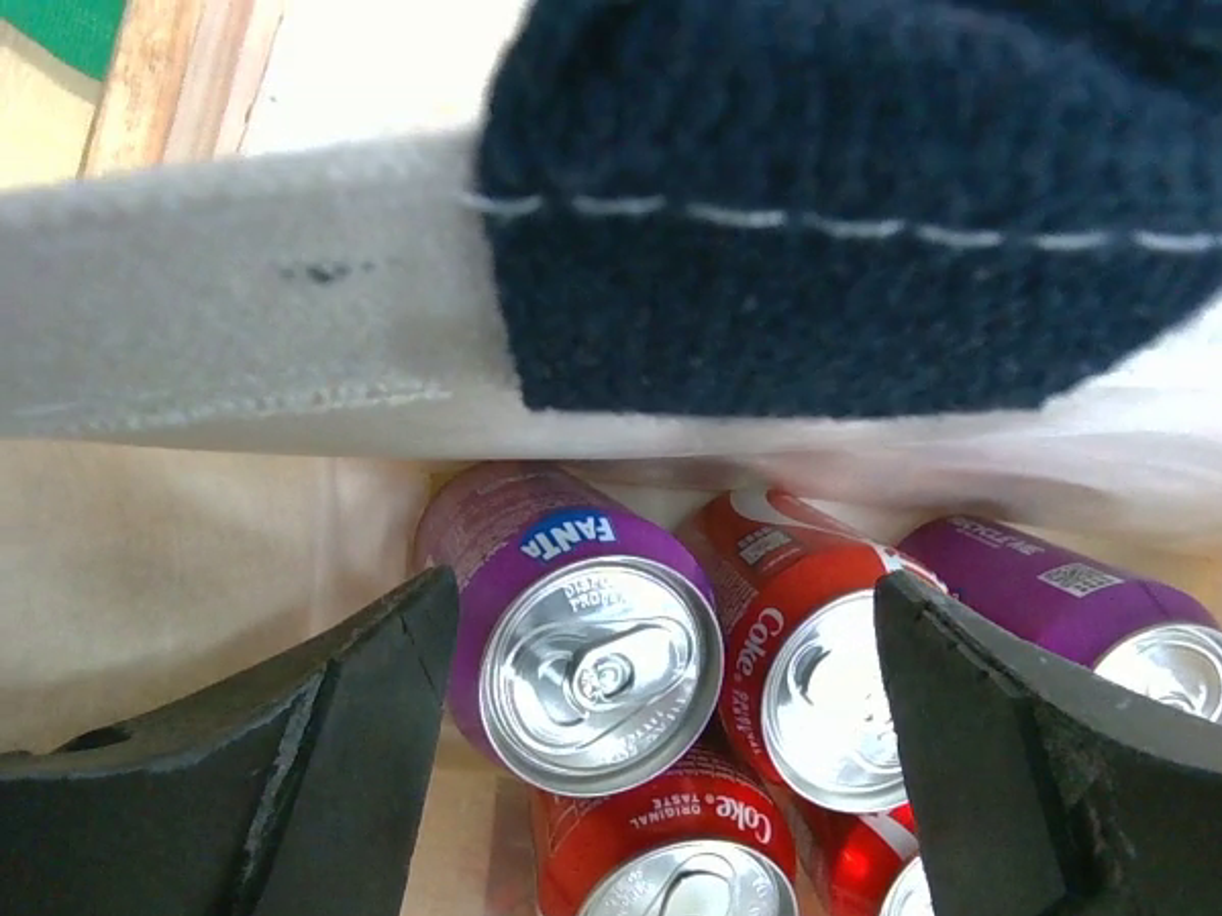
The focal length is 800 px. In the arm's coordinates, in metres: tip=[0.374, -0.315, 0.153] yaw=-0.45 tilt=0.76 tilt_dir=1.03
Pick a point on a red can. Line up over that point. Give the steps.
Red can: pixel (664, 876)
Where the gripper would land: (664, 579)
Offset right in the picture ~ 0.000 m
Offset up in the picture ~ -0.069 m
Picture right, in the arm's axes = (cos(yaw), sin(yaw)) = (cos(-0.45), sin(-0.45)) = (0.900, -0.435)
Picture up, in the arm's axes = (-sin(yaw), cos(yaw)) = (0.435, 0.900)
Move = offset right * picture right + offset up * picture up = 0.000 * (0.900, -0.435) + (-0.069) * (0.435, 0.900) = (-0.030, -0.062) m
New position = tip + move = (0.374, -0.315) + (-0.030, -0.062) = (0.344, -0.377) m
Length of the move = sqrt((-0.030)**2 + (-0.062)**2) = 0.069 m
Already lined up (within 0.02 m)? 0.069 >= 0.02, so no
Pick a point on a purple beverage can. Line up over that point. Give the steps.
Purple beverage can: pixel (1116, 623)
Where the gripper would land: (664, 579)
Offset right in the picture ~ 0.112 m
Offset up in the picture ~ -0.018 m
Picture right, in the arm's axes = (cos(yaw), sin(yaw)) = (cos(-0.45), sin(-0.45)) = (0.900, -0.435)
Picture up, in the arm's axes = (-sin(yaw), cos(yaw)) = (0.435, 0.900)
Move = offset right * picture right + offset up * picture up = 0.112 * (0.900, -0.435) + (-0.018) * (0.435, 0.900) = (0.093, -0.065) m
New position = tip + move = (0.374, -0.315) + (0.093, -0.065) = (0.467, -0.380) m
Length of the move = sqrt(0.093**2 + (-0.065)**2) = 0.113 m
Already lined up (within 0.02 m)? 0.113 >= 0.02, so no
